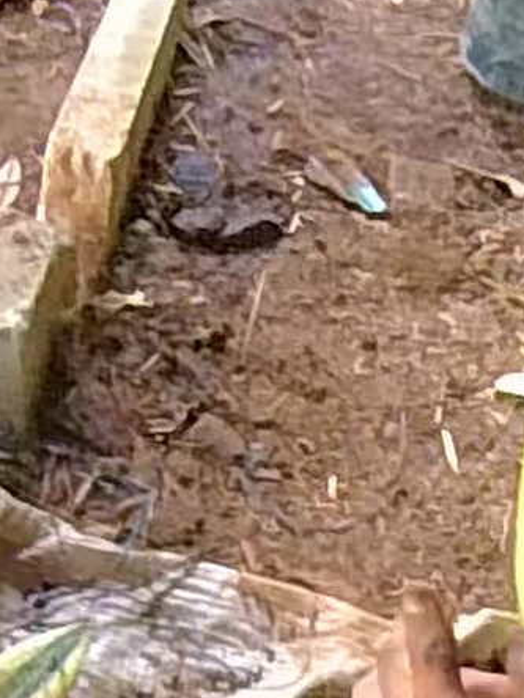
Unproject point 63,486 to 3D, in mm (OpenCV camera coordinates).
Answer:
(-177, 122, 1027)

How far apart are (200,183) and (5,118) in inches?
11.55

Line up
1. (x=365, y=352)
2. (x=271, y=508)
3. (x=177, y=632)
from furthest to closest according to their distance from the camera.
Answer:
(x=365, y=352)
(x=271, y=508)
(x=177, y=632)

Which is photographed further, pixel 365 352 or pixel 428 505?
pixel 365 352

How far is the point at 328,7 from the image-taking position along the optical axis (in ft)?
5.69

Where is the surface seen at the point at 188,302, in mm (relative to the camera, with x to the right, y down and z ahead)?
(-79, -50, 1227)

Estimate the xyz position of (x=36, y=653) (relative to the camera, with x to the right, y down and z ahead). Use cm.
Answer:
(-17.2, 23.2, 88.4)

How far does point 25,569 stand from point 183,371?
28.4 cm

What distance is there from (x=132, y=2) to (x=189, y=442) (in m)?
0.61

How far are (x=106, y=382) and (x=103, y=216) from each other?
183 millimetres

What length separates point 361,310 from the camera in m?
1.27

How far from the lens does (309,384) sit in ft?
3.83

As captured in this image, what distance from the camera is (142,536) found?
3.278ft

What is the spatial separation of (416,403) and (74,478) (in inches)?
13.89

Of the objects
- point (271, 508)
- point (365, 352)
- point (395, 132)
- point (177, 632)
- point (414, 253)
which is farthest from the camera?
point (395, 132)

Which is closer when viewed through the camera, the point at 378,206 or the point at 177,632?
the point at 177,632

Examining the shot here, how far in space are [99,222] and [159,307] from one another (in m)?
0.11

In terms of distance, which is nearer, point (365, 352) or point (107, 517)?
point (107, 517)

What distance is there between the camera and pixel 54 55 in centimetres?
158.5

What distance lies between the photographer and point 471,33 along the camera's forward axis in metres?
1.65

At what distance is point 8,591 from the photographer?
0.92 meters

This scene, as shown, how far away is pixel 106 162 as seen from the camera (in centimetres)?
115.5

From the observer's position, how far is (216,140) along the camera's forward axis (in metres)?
1.46
